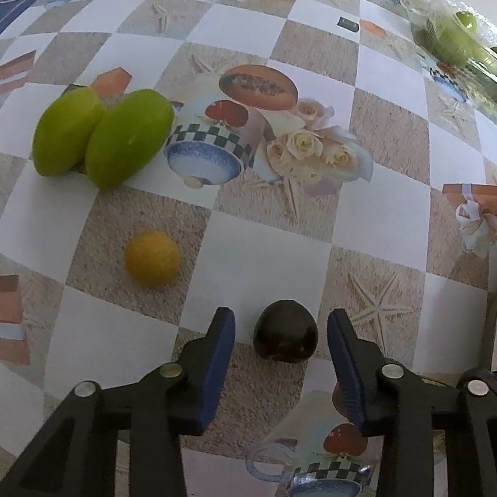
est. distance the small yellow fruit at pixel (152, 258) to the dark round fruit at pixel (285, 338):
6.7 centimetres
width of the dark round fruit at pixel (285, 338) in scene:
2.8 centimetres
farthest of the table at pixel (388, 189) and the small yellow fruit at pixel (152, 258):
The table
